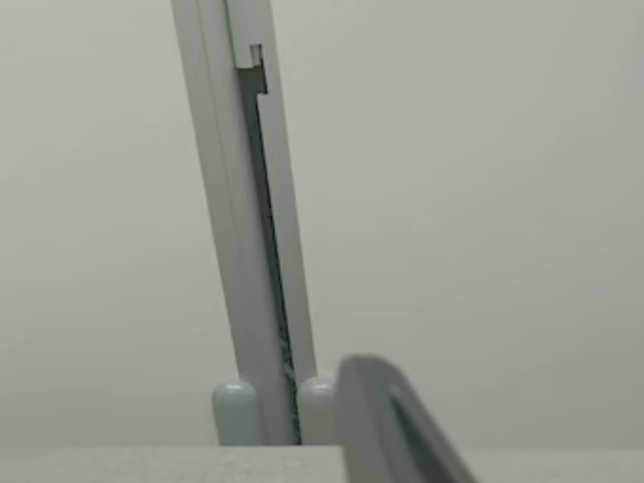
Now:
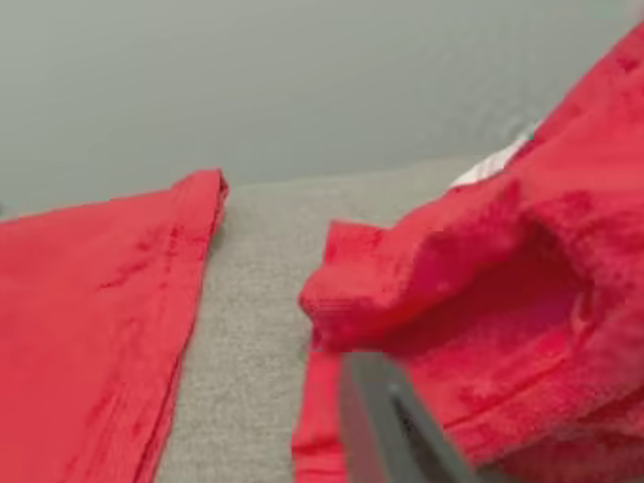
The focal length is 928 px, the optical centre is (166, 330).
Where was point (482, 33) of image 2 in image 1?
out of view
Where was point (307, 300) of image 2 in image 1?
out of view
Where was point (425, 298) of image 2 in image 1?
out of view
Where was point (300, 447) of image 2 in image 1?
out of view
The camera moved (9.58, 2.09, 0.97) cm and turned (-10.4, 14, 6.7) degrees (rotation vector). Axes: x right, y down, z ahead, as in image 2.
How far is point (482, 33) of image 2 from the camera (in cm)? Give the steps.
In image 1: out of view, so can't triangulate
Estimated depth ~ 64.0 cm
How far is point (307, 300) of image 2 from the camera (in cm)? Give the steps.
In image 1: out of view, so can't triangulate
Estimated depth ~ 26.9 cm
